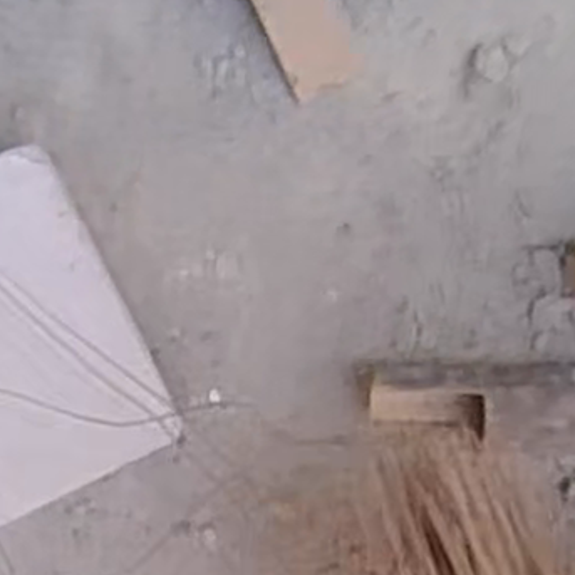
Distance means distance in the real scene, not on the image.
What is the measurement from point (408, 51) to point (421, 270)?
0.141 metres

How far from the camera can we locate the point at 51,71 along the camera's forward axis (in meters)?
0.823

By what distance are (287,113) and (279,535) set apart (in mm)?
271

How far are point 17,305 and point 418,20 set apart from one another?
0.321 m

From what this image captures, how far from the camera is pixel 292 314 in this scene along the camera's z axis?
856 mm

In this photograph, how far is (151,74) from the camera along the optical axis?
829mm

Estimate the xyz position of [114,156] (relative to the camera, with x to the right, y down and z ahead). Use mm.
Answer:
(-110, -83, 829)

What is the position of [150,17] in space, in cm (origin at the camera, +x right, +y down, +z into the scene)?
(-8.7, -17.3, 83.1)

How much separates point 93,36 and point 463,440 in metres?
0.338

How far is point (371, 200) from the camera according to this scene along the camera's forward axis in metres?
0.854

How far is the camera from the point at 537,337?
0.866m

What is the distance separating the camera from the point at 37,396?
0.727m

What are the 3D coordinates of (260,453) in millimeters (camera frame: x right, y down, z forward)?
(-18, 106, 857)

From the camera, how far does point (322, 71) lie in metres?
0.834

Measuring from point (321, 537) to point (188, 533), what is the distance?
0.086 metres

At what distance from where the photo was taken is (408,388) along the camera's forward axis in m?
0.806

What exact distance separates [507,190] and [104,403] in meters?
0.302

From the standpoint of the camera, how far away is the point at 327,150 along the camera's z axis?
845 mm
